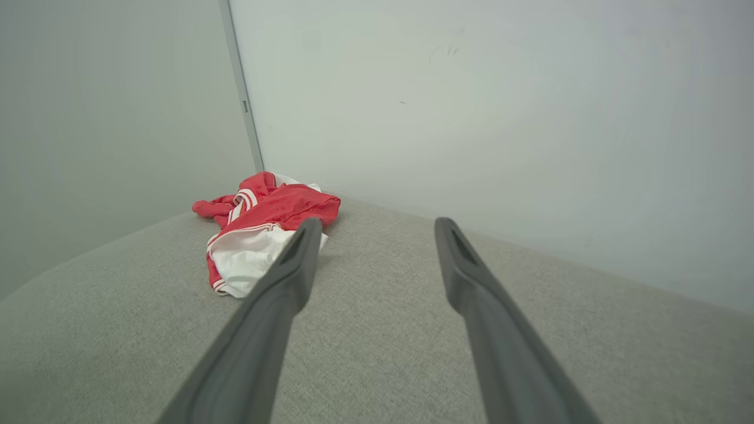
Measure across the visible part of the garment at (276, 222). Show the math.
True size ~ 19.5 cm
Opposite edges: (205, 256), (333, 196)
Size in pixels = sqrt((333 - 205)**2 + (256 - 196)**2) = 141 px
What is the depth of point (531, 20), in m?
0.431
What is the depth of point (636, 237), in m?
0.441
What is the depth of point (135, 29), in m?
0.673
